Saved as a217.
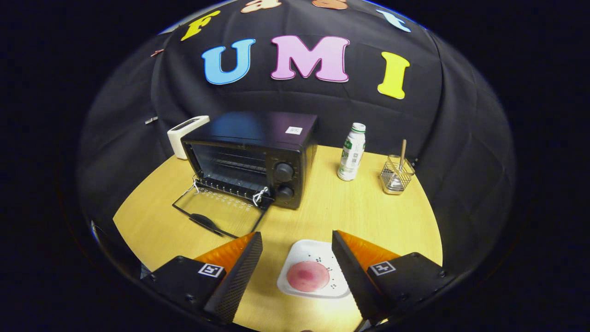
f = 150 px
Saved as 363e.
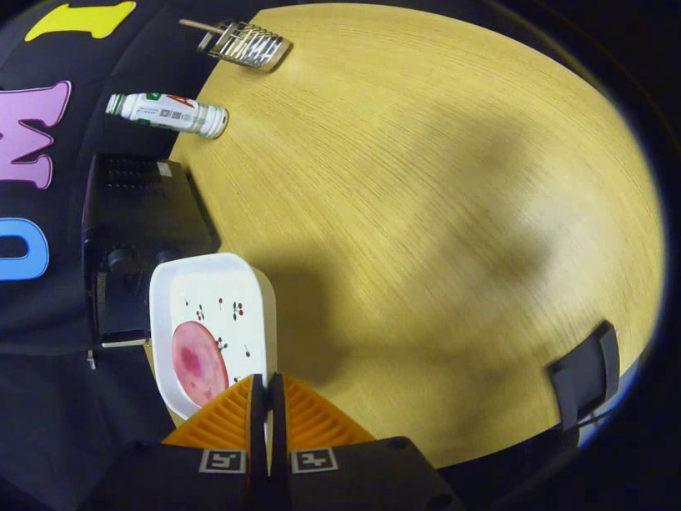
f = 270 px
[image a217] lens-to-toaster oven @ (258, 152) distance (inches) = 10.5
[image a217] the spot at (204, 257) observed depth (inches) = 3.1
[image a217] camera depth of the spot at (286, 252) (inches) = 10.4
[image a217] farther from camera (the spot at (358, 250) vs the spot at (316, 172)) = spot at (316, 172)
